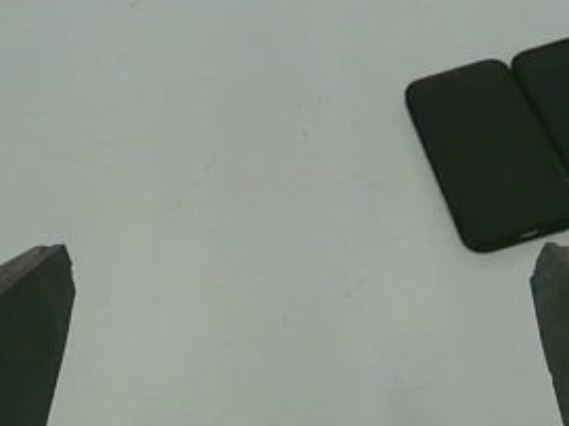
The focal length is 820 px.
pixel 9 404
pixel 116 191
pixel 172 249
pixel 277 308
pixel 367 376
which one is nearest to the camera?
pixel 9 404

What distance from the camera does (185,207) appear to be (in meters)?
0.554

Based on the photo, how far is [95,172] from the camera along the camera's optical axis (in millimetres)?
597

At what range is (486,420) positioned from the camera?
1.366 ft

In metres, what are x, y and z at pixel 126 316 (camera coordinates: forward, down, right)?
(0.510, 0.063, -0.097)

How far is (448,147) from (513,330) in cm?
13.4

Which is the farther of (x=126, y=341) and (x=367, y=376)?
(x=126, y=341)

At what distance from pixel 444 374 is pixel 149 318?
18.1cm

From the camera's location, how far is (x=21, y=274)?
12.8 cm

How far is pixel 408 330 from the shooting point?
45.8cm

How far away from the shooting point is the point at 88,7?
733 millimetres

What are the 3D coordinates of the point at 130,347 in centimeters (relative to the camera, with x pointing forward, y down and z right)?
(49.5, 8.0, -9.1)

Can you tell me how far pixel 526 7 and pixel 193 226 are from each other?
11.66 inches

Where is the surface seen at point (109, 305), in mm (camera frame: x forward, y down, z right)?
(518, 58, -109)

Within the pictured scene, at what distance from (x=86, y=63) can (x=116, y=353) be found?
28.7cm

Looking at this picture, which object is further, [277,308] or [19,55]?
[19,55]

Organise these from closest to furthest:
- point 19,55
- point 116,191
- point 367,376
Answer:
point 367,376 < point 116,191 < point 19,55

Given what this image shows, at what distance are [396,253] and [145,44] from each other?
30.9 centimetres

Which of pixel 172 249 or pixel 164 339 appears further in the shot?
pixel 172 249

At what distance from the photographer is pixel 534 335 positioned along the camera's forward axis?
438 millimetres

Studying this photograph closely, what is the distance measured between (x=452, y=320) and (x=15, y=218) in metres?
0.317

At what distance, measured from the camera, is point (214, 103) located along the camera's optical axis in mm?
614

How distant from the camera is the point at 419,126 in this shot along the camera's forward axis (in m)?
0.542
